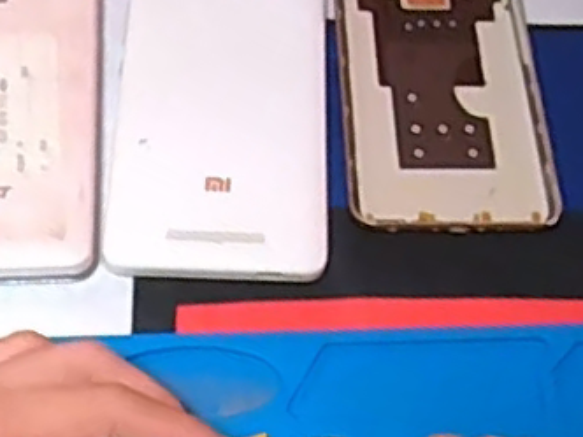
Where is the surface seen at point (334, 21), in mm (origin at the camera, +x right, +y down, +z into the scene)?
(17, -76, 398)

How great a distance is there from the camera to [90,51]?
37.5cm

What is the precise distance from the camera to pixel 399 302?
335 mm

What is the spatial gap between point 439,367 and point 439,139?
0.307ft

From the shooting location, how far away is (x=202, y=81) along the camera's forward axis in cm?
37.4

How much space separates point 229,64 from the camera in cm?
38.1

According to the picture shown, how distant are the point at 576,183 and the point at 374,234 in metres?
0.08

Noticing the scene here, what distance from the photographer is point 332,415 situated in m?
0.31

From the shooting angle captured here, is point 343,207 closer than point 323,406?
No

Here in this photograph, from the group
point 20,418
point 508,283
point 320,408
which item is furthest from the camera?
point 508,283

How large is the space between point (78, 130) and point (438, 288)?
137mm

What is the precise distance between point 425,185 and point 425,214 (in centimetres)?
1.3

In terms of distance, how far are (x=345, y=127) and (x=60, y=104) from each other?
0.10 metres

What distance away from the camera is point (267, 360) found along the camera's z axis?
1.049 feet

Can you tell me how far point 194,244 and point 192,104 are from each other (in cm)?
5.9

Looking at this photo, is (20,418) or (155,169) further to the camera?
(155,169)

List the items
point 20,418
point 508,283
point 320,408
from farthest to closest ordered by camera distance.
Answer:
point 508,283 → point 320,408 → point 20,418

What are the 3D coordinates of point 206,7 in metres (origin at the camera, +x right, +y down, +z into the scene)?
(-0.033, -0.081, 0.393)

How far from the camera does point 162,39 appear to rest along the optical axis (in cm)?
38.4

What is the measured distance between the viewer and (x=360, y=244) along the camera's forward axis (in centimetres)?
34.5

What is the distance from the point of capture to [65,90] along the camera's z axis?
0.36 meters

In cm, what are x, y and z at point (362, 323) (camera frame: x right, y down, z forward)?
(2.3, 3.4, 32.8)

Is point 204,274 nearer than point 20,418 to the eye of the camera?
No
